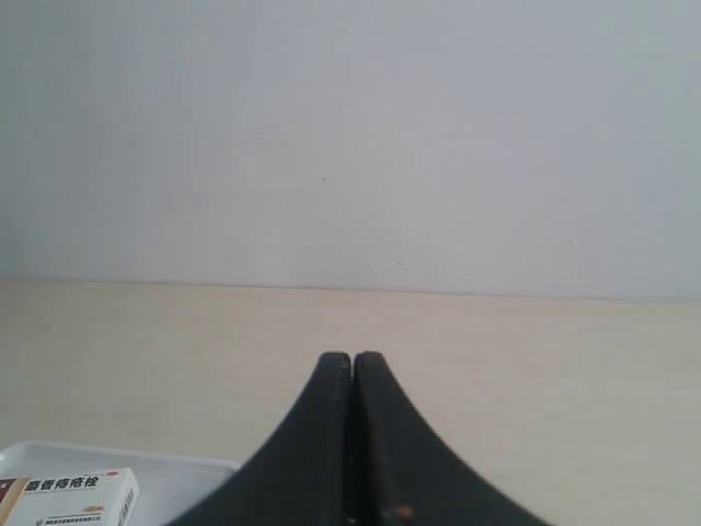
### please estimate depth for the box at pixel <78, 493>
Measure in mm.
428mm

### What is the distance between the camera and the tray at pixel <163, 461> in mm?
493mm

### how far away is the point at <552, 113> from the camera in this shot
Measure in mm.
568mm

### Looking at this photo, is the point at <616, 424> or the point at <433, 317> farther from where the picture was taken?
the point at <433, 317>

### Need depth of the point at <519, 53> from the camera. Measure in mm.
547mm

